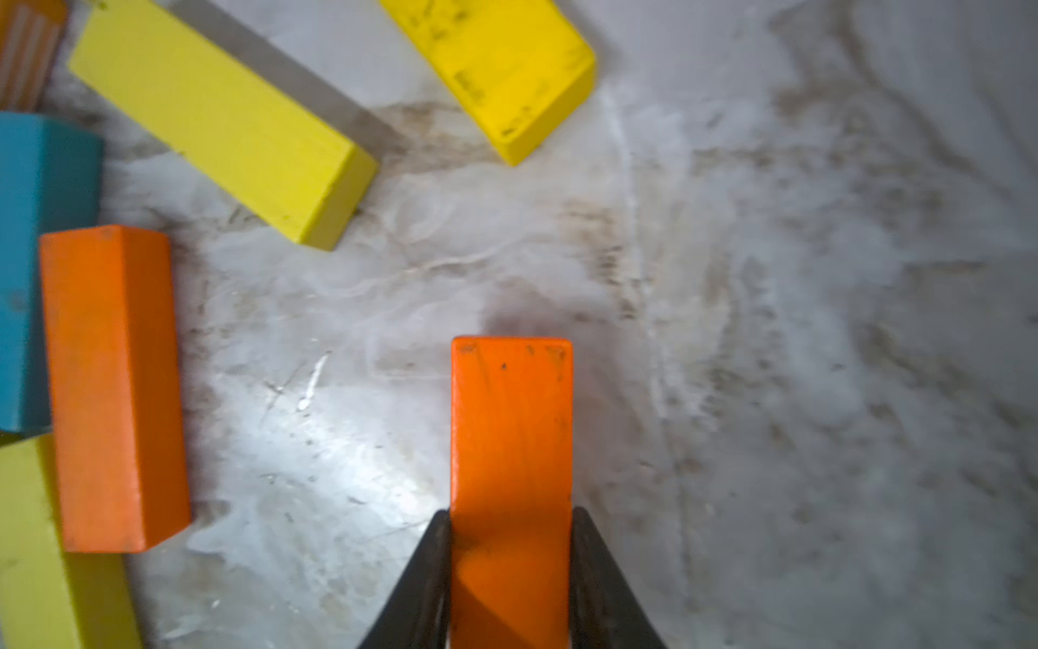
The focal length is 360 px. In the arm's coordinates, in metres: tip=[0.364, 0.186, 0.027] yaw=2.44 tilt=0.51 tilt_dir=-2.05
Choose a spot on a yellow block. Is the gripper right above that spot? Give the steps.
Yellow block: pixel (268, 152)
Going straight down, the gripper lands at: (514, 529)
Offset right in the image ~ -0.065 m
Offset up in the image ~ 0.093 m
Image right, in the arm's axes = (cos(yaw), sin(yaw)) = (cos(2.44), sin(2.44)) = (-0.764, 0.645)
Image up, in the arm's axes = (-sin(yaw), cos(yaw)) = (-0.645, -0.764)
Move = offset right * image right + offset up * image up = -0.065 * (-0.764, 0.645) + 0.093 * (-0.645, -0.764) = (-0.010, -0.113) m
New position = tip + move = (0.364, 0.186) + (-0.010, -0.113) = (0.354, 0.073) m
Length of the move = sqrt((-0.010)**2 + (-0.113)**2) = 0.113 m
Lined up (within 0.02 m)? 0.113 >= 0.02, so no
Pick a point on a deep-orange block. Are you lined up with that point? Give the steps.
Deep-orange block: pixel (106, 273)
Going straight down, the gripper lands at: (514, 529)
Offset right in the image ~ -0.119 m
Offset up in the image ~ 0.063 m
Image right, in the arm's axes = (cos(yaw), sin(yaw)) = (cos(2.44), sin(2.44)) = (-0.764, 0.645)
Image up, in the arm's axes = (-sin(yaw), cos(yaw)) = (-0.645, -0.764)
Move = offset right * image right + offset up * image up = -0.119 * (-0.764, 0.645) + 0.063 * (-0.645, -0.764) = (0.050, -0.125) m
New position = tip + move = (0.364, 0.186) + (0.050, -0.125) = (0.414, 0.061) m
Length of the move = sqrt(0.050**2 + (-0.125)**2) = 0.135 m
Lined up (within 0.02 m)? 0.135 >= 0.02, so no
